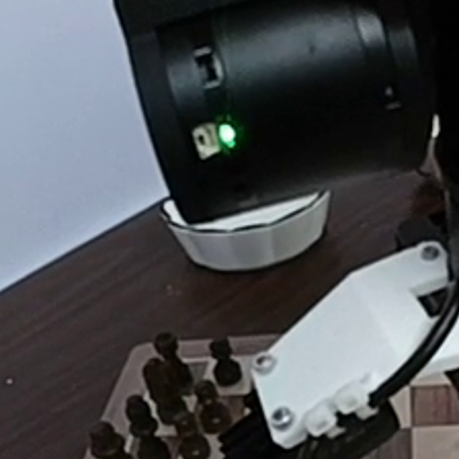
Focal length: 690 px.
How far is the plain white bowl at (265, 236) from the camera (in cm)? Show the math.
Physical size ~ 11.3 cm
Edges: (176, 238), (321, 230)
Apparent size = sqrt((321 - 176)**2 + (238 - 230)**2) = 145 px
Depth = focal length * physical size / apparent size = 690 * 11.3 / 145 = 53.8 cm
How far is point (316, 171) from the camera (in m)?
0.15
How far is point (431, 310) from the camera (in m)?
0.21
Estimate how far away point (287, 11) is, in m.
0.13
